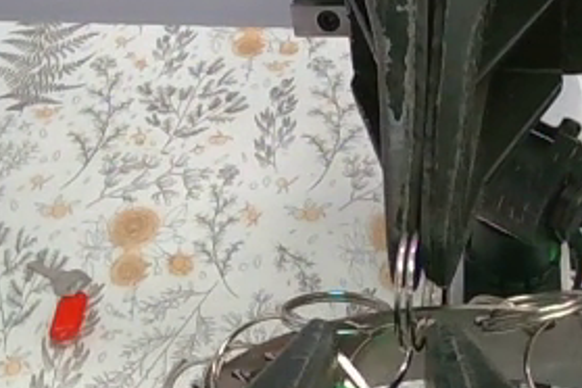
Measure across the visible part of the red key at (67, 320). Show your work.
Physical size ≈ 3.9 cm
Opposite edges: (60, 342), (77, 293)
Size in pixels = √((77 − 60)² + (342 − 293)²) = 52 px
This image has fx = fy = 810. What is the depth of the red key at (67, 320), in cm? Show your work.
Depth = focal length × physical size / size in pixels = 810 × 3.9 / 52 = 60.8 cm
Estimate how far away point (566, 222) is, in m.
0.491
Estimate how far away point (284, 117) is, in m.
0.706
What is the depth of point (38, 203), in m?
0.651
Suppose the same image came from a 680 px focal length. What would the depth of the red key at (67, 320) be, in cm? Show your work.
Depth = focal length × physical size / size in pixels = 680 × 3.9 / 52 = 51.0 cm
